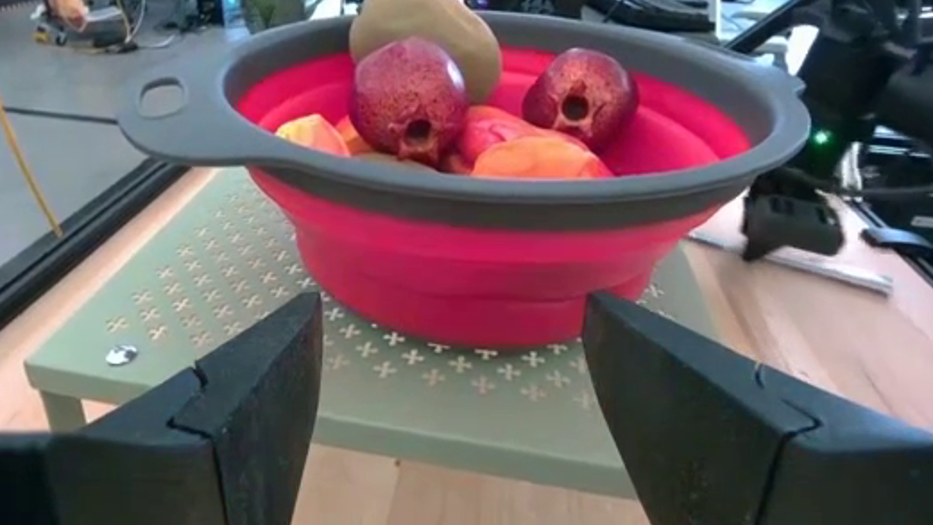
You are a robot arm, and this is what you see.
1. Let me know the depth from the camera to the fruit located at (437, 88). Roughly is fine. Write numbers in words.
two hundred ten millimetres
